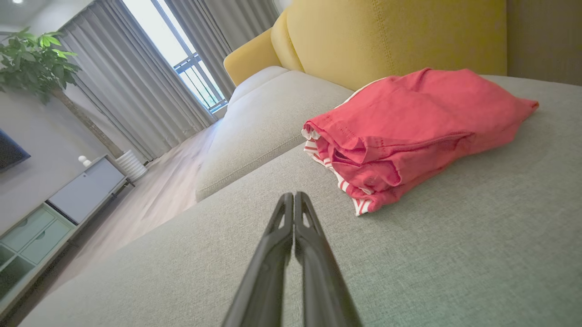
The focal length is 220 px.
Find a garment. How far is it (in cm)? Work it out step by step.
Position in the image: (408, 131)
Endpoints: (331, 169), (494, 84)
Apparent span = √((494 - 331)² + (169 - 84)²) = 184 px
Actual span ≈ 17.0 cm
Distance = focal length · actual span / apparent span = 220 · 17.0 / 184 = 20.3 cm
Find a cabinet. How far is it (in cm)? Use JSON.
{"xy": [68, 199], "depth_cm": 193.6}
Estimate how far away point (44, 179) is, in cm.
214.6
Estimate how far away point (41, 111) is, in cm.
241.7
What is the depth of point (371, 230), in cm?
19.2
